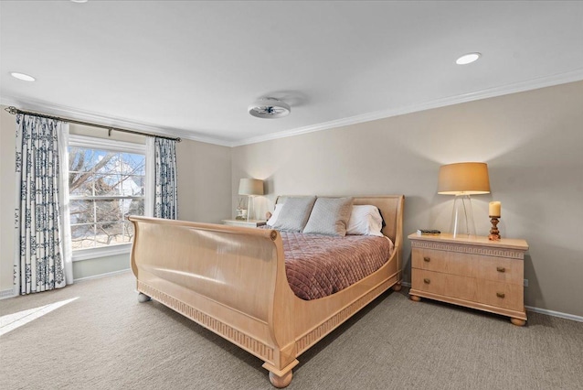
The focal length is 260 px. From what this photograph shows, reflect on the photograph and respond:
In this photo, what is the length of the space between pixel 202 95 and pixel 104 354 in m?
2.57

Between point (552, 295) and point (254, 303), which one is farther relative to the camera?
point (552, 295)

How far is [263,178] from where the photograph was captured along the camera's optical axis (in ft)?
16.5

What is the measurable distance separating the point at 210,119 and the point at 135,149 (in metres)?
1.37

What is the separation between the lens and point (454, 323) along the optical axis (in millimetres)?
2364

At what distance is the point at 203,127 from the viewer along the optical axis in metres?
4.42

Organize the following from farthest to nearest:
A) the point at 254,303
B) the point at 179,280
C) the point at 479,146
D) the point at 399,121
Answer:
the point at 399,121
the point at 479,146
the point at 179,280
the point at 254,303

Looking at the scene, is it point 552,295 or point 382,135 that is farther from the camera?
point 382,135

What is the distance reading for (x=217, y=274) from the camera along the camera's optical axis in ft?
6.33

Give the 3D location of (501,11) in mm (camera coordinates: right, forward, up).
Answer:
(1302, 1643, 1138)

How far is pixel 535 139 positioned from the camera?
2610 millimetres

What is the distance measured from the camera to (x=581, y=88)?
7.93 ft

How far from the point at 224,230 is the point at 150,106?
2.54m

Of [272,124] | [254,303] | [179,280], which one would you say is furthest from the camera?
[272,124]

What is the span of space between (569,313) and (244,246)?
309 cm

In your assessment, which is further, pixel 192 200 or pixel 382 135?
pixel 192 200

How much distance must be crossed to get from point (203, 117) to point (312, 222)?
2.21m

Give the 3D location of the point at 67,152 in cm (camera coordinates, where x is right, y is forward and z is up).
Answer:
(-294, 346, 56)

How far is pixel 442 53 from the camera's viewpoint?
2134mm

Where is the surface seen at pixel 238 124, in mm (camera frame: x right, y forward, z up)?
(-847, 4240, 1122)

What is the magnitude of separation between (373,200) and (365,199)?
0.10 m

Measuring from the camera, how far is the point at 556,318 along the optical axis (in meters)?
2.47

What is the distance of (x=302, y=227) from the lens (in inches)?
136
